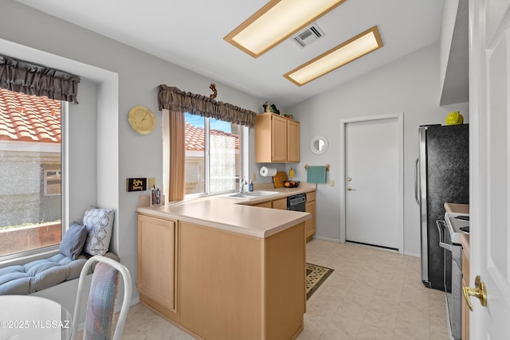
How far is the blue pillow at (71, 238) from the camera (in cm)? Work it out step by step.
Edge pixels: (82, 224), (68, 258)
Physical span ~ 32.0 cm
Span in pixels = sqrt((82 - 68)**2 + (258 - 224)**2) = 37 px
Focal length ~ 240 px
Distance = focal length * physical span / span in pixels = 240 * 32.0 / 37 = 207.6 cm
